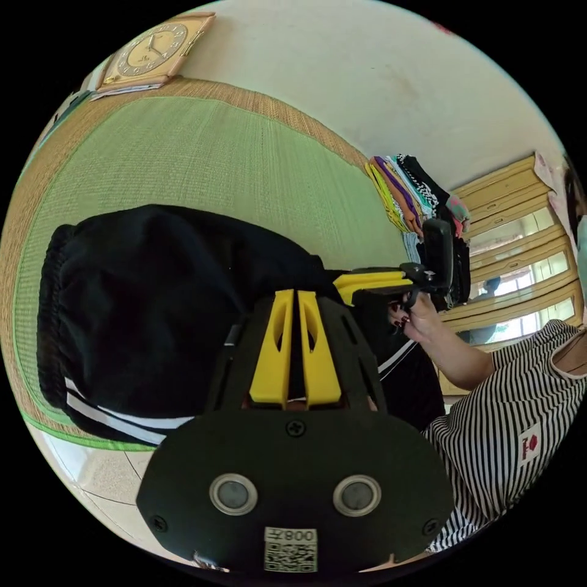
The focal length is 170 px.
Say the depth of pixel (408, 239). 0.751 meters.
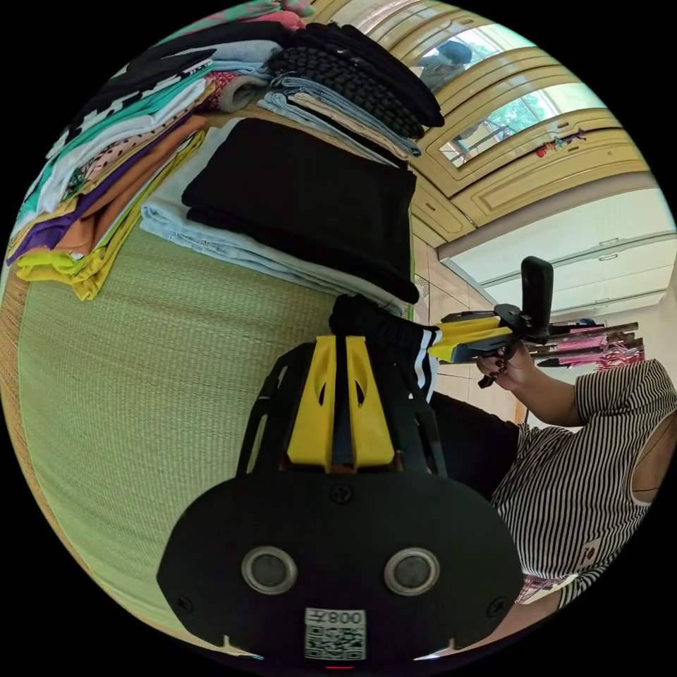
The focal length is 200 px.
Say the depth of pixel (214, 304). 0.236 meters.
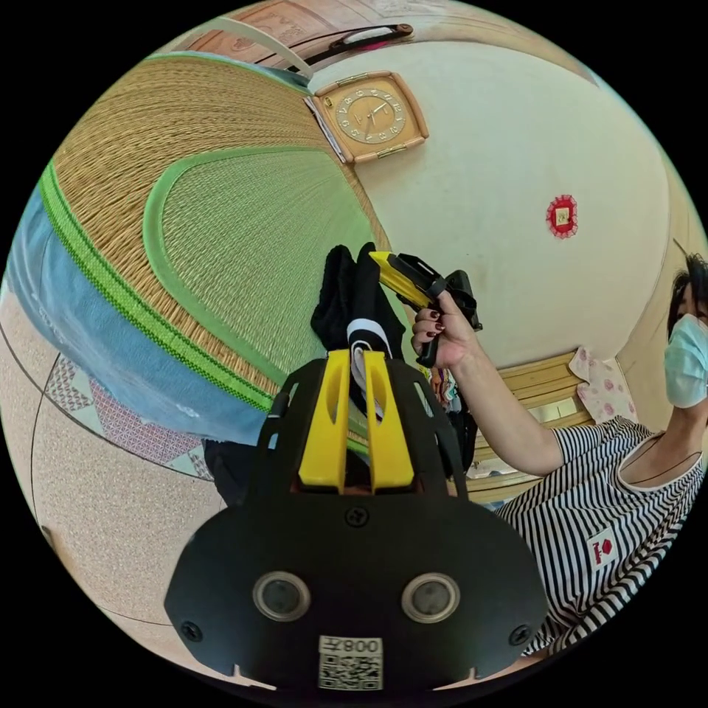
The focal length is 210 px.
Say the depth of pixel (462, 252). 1.120 meters.
